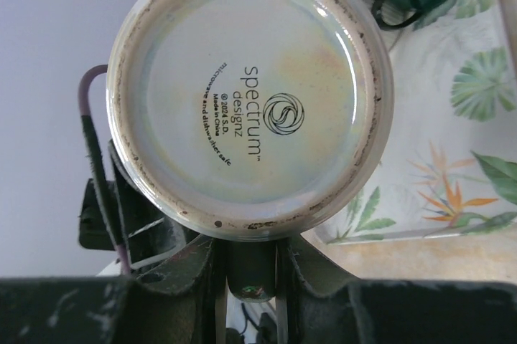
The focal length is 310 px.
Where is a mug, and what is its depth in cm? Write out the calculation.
Position in the image: (250, 82)
Opposite edges: (109, 120), (390, 120)
Size in the image = 390 - 109 = 281 px
Real size ≈ 8.1 cm
Distance from the camera = focal length × real size / size in the image = 310 × 8.1 / 281 = 8.9 cm
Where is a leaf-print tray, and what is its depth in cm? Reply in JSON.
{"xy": [453, 184], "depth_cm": 31.0}
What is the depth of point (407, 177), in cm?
36.2
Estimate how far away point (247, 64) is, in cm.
9.0
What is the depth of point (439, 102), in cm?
33.6
